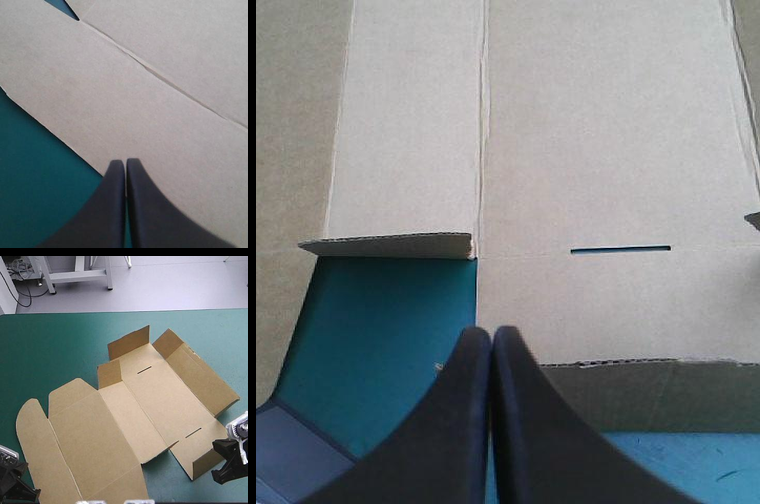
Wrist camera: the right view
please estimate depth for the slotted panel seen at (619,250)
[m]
0.328m
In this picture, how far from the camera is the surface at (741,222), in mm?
325mm
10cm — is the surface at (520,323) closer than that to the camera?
No
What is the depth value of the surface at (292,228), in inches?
13.8in
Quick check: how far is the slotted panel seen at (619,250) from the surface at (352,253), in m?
0.165m
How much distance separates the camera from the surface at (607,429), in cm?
29.7cm
